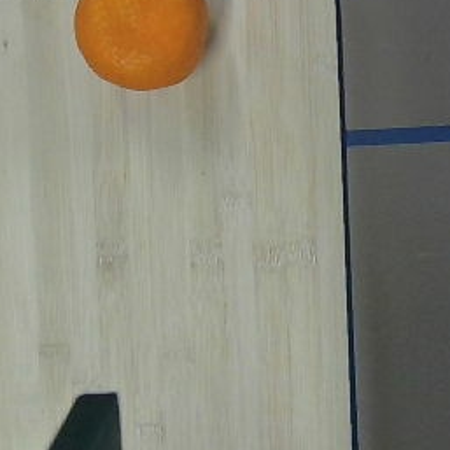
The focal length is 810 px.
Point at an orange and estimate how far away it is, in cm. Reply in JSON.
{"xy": [142, 23], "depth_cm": 43.2}
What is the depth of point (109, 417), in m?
0.140
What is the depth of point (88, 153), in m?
0.492
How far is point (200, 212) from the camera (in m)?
0.492
